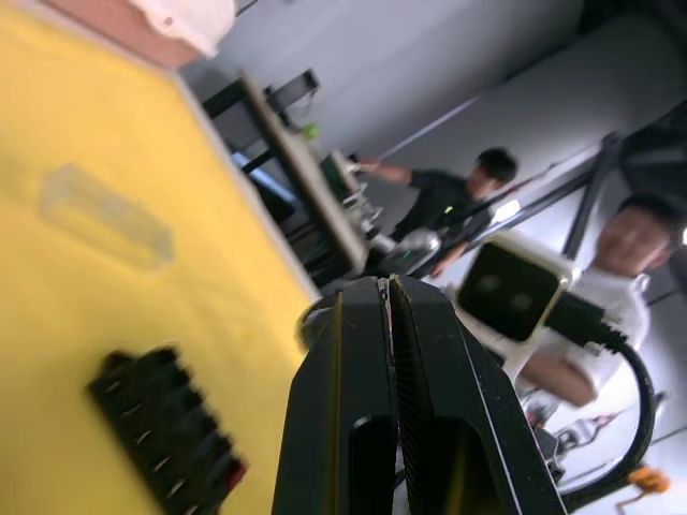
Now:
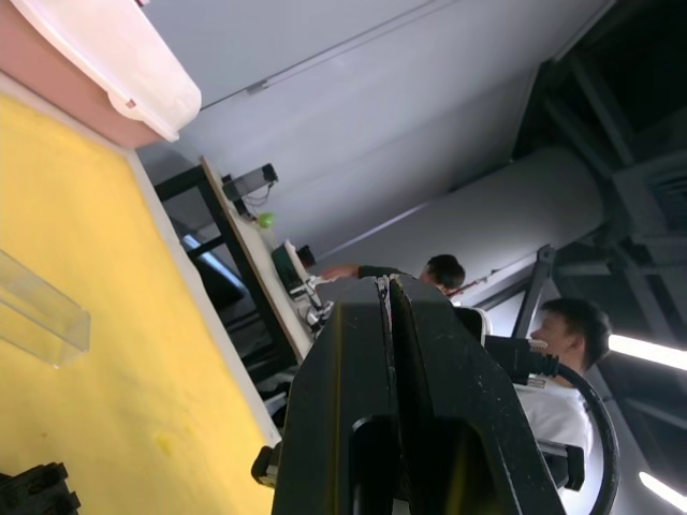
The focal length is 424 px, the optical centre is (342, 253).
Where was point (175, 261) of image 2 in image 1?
[232, 177]
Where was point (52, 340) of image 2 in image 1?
[143, 253]
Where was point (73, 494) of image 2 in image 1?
[186, 369]
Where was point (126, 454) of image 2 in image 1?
[217, 344]
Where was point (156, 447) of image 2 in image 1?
[240, 340]
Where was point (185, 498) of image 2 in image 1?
[269, 379]
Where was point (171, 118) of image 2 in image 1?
[207, 31]
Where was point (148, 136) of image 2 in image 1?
[188, 54]
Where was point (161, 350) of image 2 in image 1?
[232, 259]
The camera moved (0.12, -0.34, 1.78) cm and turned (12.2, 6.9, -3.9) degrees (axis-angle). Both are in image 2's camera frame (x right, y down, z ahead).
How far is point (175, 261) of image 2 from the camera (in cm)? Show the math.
Same point in image 1: (232, 177)
Lens distortion: small
With the camera's turn undone = (232, 177) rotated by (-12.2, -6.9, 3.9) degrees = (180, 258)
Disparity in x = 180 − 175 = 5 px, too small to triangulate
Depth by eye ≈ 58.9 cm
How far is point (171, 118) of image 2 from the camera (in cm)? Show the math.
Same point in image 1: (207, 31)
Lens distortion: small
With the camera's turn undone = (207, 31) rotated by (-12.2, -6.9, 3.9) degrees = (175, 120)
Disparity in x = 175 − 171 = 4 px, too small to triangulate
Depth by eye ≈ 60.3 cm
